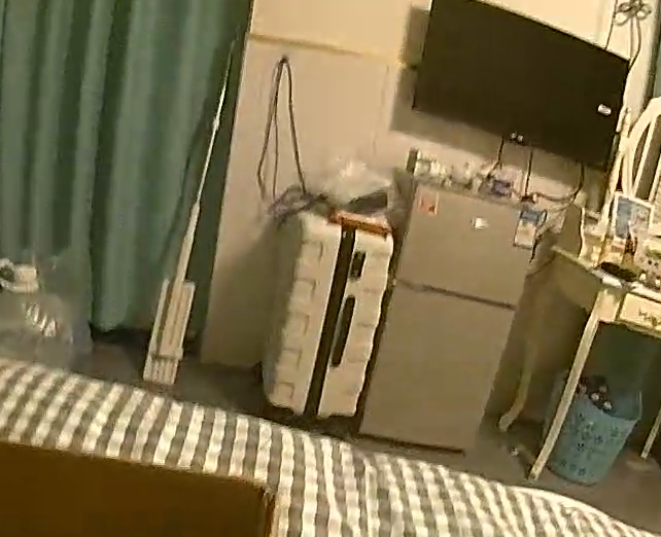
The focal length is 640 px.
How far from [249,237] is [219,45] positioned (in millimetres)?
685

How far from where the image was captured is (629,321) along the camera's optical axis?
182.2 centimetres

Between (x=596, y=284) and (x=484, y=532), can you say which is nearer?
(x=484, y=532)

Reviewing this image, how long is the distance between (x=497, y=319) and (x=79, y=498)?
1751mm

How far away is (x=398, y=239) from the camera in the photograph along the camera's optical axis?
1824mm

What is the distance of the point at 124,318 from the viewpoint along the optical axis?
2.233 m

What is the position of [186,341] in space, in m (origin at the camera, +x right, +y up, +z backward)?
(-0.516, -0.258, -2.239)

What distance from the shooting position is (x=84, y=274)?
2.034m

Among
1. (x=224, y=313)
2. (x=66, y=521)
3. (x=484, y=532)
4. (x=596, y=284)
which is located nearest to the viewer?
(x=66, y=521)

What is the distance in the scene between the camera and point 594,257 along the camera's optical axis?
1.943 m

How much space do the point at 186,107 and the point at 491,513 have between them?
1903 mm

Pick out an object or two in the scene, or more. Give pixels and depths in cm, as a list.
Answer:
- cardboard box (55,503): 27.5 cm

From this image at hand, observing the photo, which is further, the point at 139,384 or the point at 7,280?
the point at 139,384

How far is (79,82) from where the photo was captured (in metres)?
2.034

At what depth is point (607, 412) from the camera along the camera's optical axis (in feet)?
6.281

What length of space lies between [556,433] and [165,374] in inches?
51.54

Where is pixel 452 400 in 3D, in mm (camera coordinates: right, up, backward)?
(390, -398, -1954)

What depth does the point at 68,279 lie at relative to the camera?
1901 millimetres
